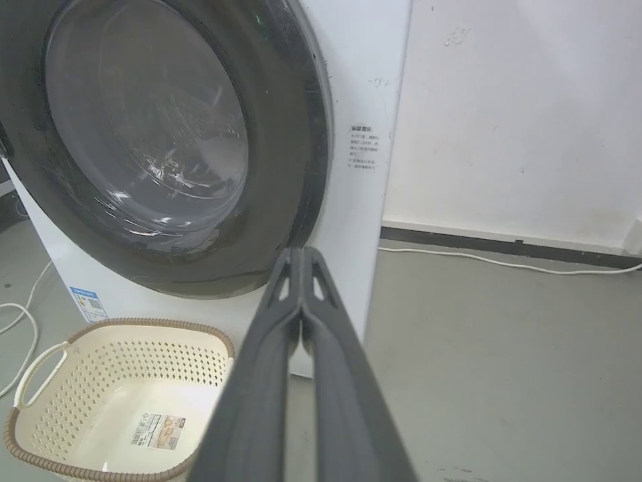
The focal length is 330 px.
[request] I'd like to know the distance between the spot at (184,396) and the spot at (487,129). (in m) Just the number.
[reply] 0.893
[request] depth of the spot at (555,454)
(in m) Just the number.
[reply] 0.552
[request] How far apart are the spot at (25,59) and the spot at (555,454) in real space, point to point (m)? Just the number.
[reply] 0.974
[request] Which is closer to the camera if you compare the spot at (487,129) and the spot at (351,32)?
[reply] spot at (351,32)
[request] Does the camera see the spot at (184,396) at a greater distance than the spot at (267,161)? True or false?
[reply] true
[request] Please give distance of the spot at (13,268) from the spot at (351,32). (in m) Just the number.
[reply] 1.169
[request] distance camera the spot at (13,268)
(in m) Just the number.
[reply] 0.892
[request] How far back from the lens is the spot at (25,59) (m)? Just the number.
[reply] 0.362
